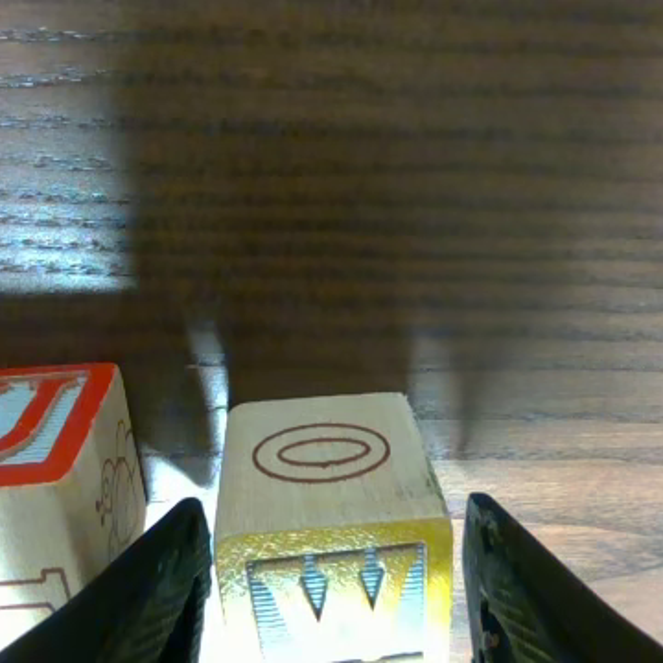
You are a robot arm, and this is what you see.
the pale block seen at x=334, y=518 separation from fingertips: 0.02 metres
